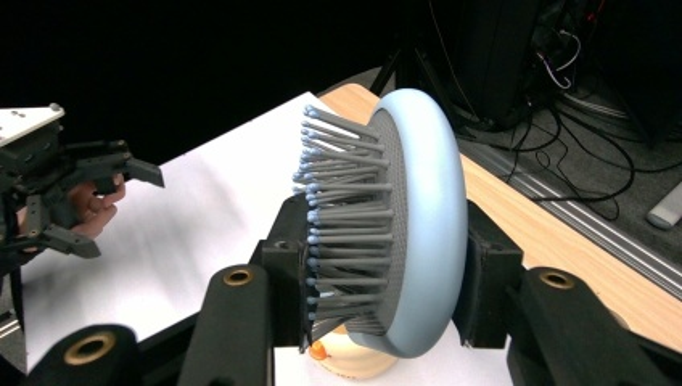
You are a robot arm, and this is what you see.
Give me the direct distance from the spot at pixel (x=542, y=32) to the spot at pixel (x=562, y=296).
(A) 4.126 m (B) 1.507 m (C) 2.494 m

(B)

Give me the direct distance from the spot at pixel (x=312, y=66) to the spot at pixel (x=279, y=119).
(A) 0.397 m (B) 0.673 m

(B)

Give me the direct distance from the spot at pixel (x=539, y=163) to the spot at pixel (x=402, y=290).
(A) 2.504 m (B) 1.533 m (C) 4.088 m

(B)

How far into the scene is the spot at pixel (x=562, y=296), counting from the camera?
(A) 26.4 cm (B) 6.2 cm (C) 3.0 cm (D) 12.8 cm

(B)

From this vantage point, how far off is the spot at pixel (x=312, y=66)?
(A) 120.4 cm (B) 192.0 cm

(A)

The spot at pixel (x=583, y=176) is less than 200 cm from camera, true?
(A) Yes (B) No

(A)

